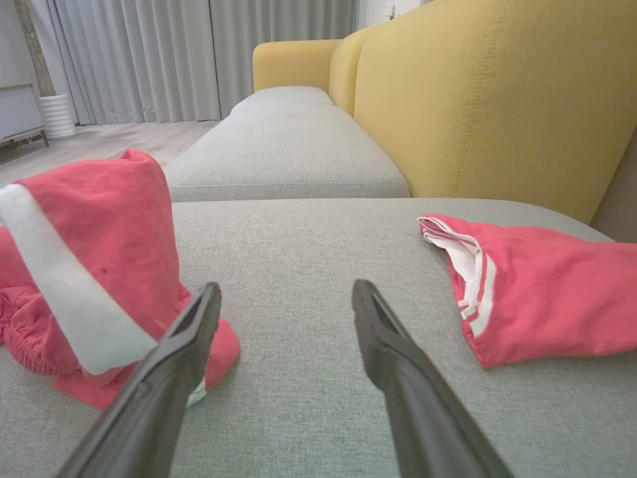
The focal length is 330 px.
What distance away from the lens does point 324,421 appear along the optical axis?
0.175m

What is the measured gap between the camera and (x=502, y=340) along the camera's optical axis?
20.8 centimetres

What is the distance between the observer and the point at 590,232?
427 mm

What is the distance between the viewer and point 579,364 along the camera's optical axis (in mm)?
221

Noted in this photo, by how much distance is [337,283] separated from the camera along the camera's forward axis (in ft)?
0.904

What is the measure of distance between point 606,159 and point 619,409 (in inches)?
22.34

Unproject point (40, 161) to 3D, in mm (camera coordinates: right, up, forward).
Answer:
(-2027, 576, 2191)

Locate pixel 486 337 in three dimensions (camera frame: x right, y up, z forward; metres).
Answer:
(0.102, -0.060, 0.206)

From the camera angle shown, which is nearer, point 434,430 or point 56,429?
point 434,430

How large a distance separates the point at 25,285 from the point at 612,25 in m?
0.780

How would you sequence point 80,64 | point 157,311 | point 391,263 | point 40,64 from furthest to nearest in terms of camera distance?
point 80,64 > point 40,64 > point 391,263 > point 157,311

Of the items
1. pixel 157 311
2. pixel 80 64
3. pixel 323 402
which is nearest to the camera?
pixel 157 311

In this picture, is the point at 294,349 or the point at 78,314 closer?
the point at 78,314

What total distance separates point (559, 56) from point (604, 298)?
17.94 inches

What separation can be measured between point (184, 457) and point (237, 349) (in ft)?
0.222

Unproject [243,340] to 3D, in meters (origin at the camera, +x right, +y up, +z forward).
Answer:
(-0.051, -0.070, 0.216)

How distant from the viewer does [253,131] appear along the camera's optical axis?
0.980 meters

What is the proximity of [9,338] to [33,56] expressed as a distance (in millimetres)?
3832

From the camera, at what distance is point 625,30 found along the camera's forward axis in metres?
0.513

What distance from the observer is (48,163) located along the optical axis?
2.116 m

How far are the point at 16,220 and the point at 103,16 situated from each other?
165.57 inches

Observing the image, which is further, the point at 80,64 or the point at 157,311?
the point at 80,64

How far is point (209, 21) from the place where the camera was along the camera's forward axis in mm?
3261
